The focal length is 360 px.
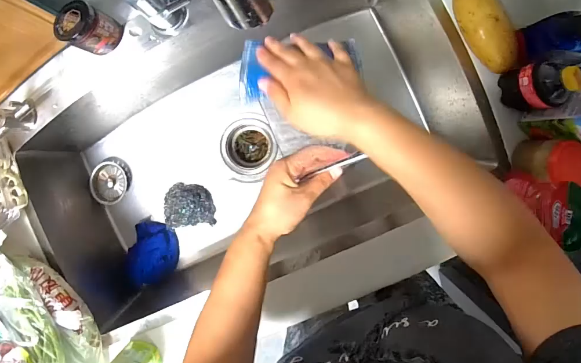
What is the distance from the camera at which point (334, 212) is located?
24.09 inches

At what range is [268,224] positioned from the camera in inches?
14.64

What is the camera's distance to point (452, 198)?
0.282 meters

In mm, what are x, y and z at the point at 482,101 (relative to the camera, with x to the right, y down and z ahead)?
(281, -129, 466)

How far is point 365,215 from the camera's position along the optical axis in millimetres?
579

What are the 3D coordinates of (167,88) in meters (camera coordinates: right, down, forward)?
(-0.211, -0.170, 0.586)

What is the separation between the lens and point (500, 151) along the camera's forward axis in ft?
1.511

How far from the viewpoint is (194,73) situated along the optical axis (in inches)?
23.76

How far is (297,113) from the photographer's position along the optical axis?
1.097 ft

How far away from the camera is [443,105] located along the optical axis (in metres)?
0.562

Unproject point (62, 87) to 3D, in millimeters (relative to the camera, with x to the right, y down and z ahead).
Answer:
(-359, -169, 474)

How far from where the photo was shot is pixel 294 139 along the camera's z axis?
0.384 meters
